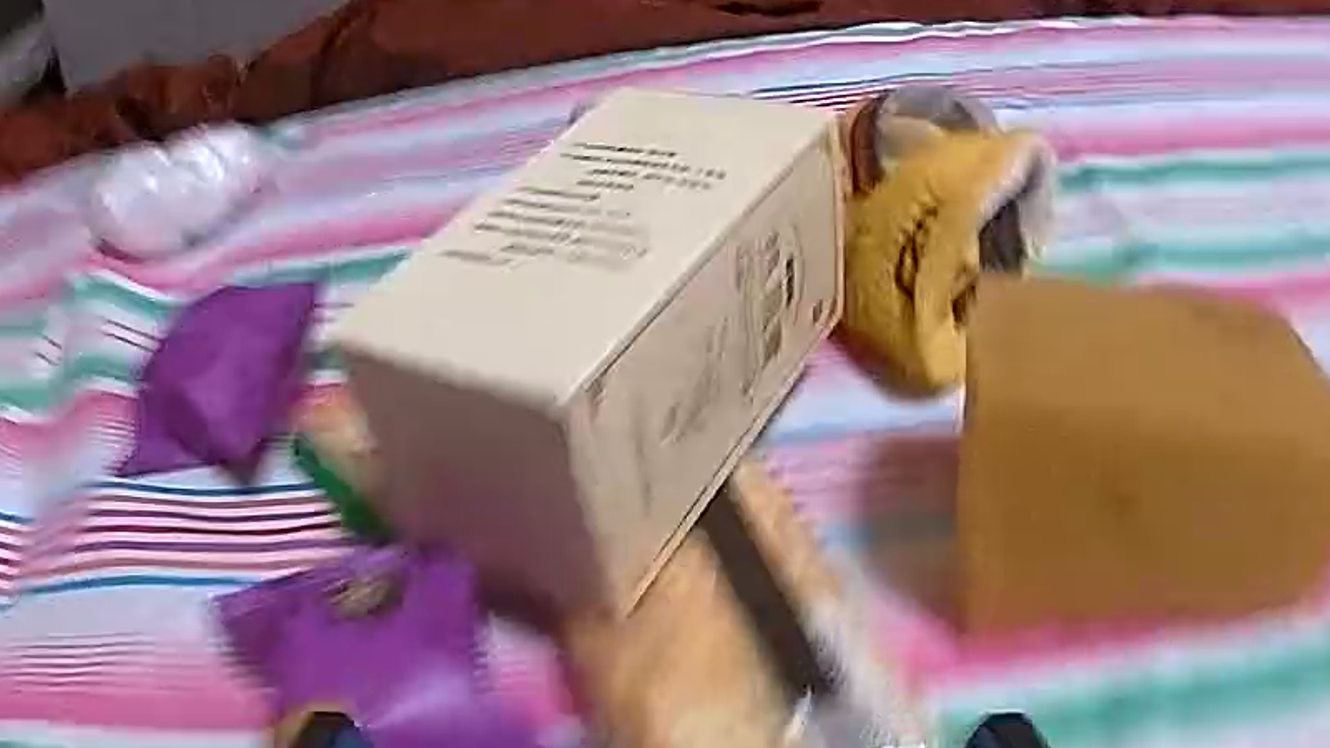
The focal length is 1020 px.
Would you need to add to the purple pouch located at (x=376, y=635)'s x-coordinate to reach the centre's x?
yes
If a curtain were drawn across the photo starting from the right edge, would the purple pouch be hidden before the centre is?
no
